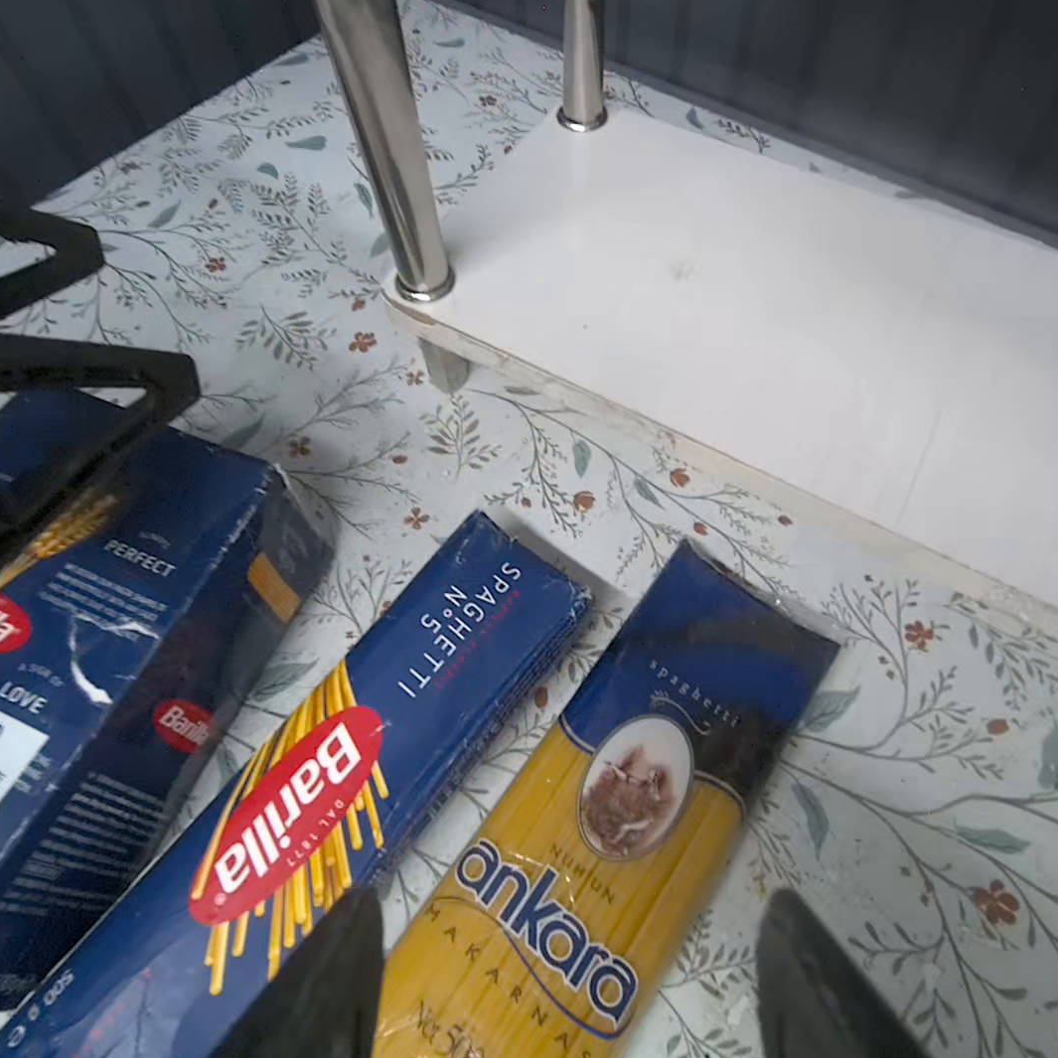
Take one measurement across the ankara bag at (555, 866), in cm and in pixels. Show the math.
Real size ≈ 8.4 cm
Opposite edges: (481, 824), (683, 938)
Size in the image = √((683 - 481)² + (938 - 824)²) = 232 px
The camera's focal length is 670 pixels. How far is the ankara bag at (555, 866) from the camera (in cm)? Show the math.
Distance = focal length · real size / size in the image = 670 · 8.4 / 232 = 24.3 cm
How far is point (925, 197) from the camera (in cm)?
48.6
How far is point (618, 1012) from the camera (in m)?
0.230
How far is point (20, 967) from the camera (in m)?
0.220
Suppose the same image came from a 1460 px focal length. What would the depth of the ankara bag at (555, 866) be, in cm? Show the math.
Distance = focal length · real size / size in the image = 1460 · 8.4 / 232 = 52.9 cm
